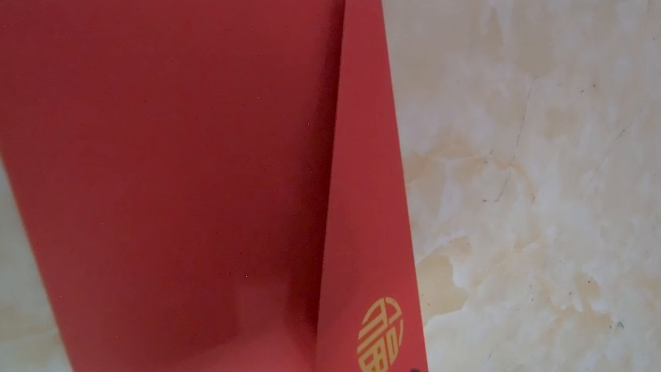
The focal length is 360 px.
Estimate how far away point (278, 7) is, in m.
0.111
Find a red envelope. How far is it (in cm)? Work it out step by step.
Pixel: (190, 116)
Opposite edges: (42, 275), (409, 229)
Size in the image = √((409 − 42)² + (275 − 229)²) = 370 px
Actual size ≈ 11.5 cm
Distance from the camera = focal length × actual size ÷ size in the image = 360 × 11.5 ÷ 370 = 11.2 cm
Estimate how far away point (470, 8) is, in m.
0.149
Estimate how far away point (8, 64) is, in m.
0.085
